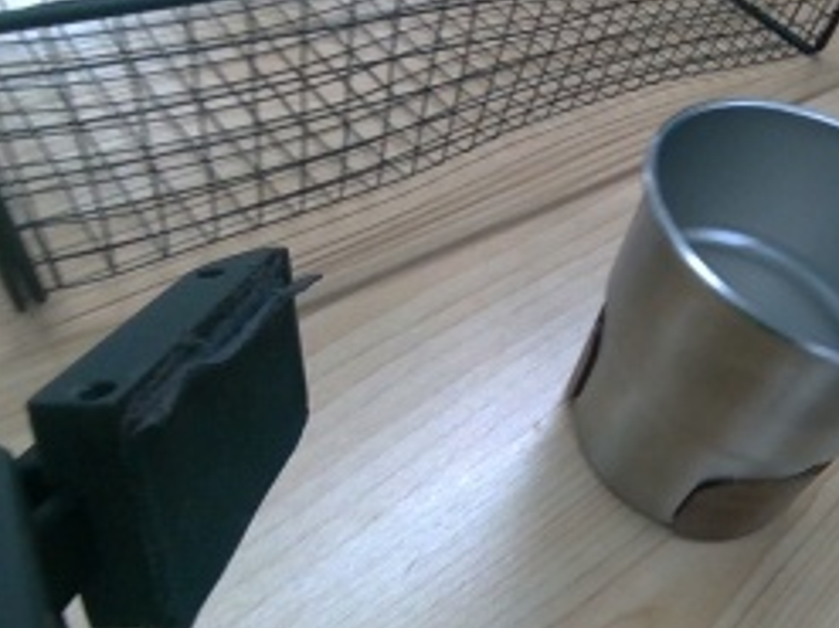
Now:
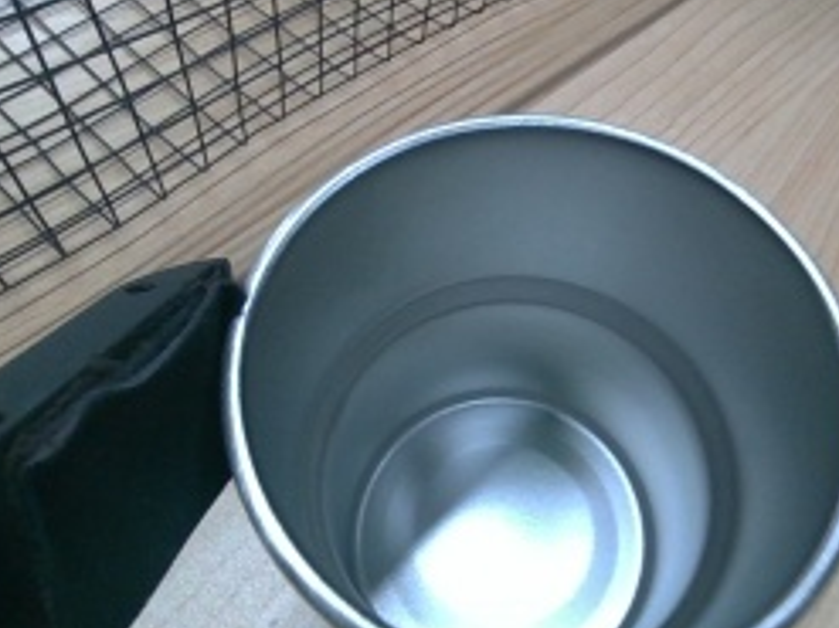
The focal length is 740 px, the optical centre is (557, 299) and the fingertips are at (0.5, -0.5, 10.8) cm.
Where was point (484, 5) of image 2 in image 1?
[652, 80]
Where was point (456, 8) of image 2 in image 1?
[628, 80]
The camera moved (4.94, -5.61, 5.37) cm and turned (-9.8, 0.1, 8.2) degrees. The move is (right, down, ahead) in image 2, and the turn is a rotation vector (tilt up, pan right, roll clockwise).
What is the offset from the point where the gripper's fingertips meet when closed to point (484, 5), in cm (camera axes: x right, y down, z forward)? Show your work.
Match in image 1: (652, 80)
Lens distortion: small
Corrected for the turn = (652, 80) rotated by (9.8, -0.1, -8.2) degrees = (613, -78)
Disparity in x = 613 − 484 = 129 px
Pixels from centre = 613 − 557 = 56 px
Depth = (focal length × move right − pixels from centre × move ahead) ÷ disparity = (740 × 4.94 − 56 × 5.37) ÷ 129 = (3655.6 − 300.72) ÷ 129 = 3354.88 ÷ 129 = 26.0 cm
Right of the camera = (x − centre x) × depth ÷ focal length = (484 − 557) × 26.0 ÷ 740 = -2.6 cm
Down from the camera = (y − centre y) × depth ÷ focal length = (5 − 299) × 26.0 ÷ 740 = -10.3 cm
From the fingertips = (right, down, depth) − fingertips = (-2.6, -10.3, 26.0) − (0.5, -0.5, 10.8) = (-3.1, -9.8, 15.2) cm
Would the fingertips close on that exact spot? no
